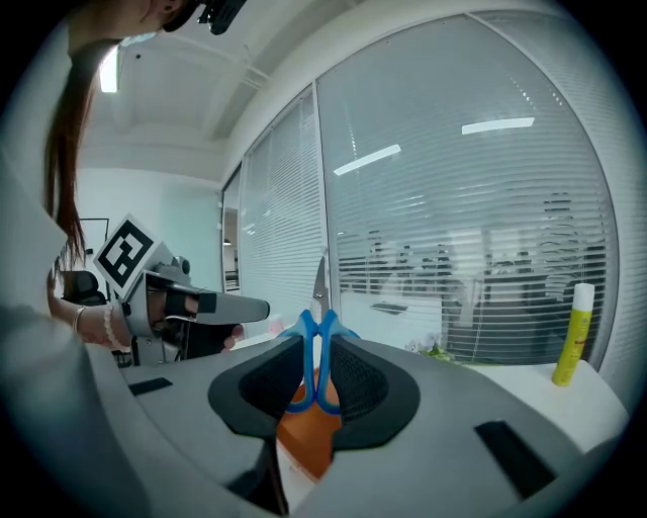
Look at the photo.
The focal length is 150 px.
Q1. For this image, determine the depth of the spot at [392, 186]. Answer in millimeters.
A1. The spot at [392, 186] sits about 466 mm away.

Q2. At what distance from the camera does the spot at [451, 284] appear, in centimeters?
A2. 35.9 cm, roughly.

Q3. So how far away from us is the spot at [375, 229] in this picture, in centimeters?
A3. I'd estimate 51.5 cm.

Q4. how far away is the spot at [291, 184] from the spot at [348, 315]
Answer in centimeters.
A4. That's roughly 74.4 cm.

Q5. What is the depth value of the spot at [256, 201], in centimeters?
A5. Estimated at 111.4 cm.

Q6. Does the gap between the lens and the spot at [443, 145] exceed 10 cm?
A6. yep

